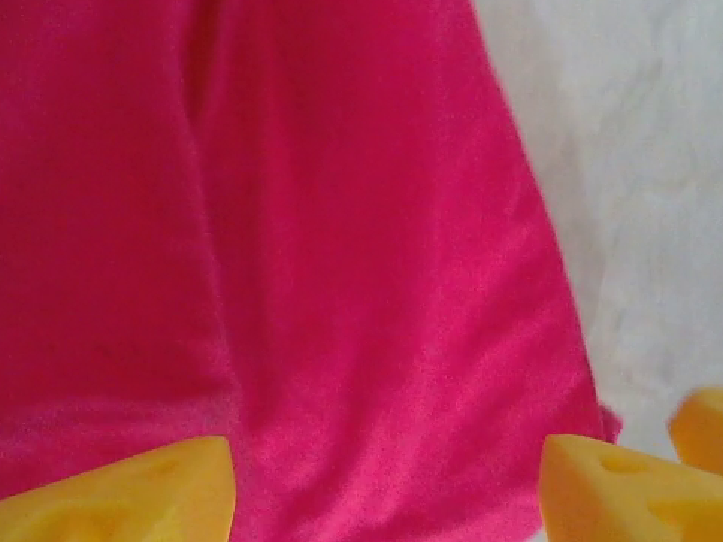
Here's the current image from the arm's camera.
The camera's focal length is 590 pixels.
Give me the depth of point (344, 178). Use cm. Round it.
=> About 16 centimetres
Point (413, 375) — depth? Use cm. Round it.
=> About 18 centimetres
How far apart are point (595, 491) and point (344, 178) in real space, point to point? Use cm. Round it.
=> About 11 centimetres
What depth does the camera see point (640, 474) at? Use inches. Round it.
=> About 3 inches
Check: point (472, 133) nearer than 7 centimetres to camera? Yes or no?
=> No
